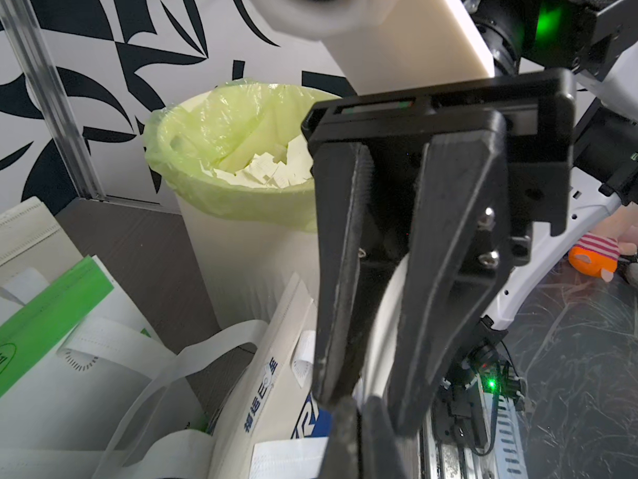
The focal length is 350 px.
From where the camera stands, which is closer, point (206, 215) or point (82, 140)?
point (206, 215)

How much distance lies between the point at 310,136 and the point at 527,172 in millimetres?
83

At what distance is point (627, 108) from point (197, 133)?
0.460m

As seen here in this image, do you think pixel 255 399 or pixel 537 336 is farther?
pixel 537 336

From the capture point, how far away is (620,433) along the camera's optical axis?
1.530 ft

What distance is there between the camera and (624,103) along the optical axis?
25.8 centimetres

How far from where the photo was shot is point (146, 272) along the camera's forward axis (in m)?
0.654

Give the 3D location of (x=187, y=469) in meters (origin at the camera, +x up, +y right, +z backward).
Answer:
(-0.132, -0.079, -0.235)

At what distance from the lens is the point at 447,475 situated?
0.441 meters

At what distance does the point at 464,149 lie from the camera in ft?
0.332

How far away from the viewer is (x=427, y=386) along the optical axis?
3.96 inches

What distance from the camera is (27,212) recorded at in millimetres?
353

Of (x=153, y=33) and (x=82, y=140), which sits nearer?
(x=153, y=33)

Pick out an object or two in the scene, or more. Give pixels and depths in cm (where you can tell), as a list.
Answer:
- receipt [388,297]: 10.4 cm
- bin [190,155]

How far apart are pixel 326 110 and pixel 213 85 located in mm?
584

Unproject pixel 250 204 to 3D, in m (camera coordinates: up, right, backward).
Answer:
(0.033, -0.063, -0.347)

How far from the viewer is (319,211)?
12.8 cm

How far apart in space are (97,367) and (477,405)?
0.453 m
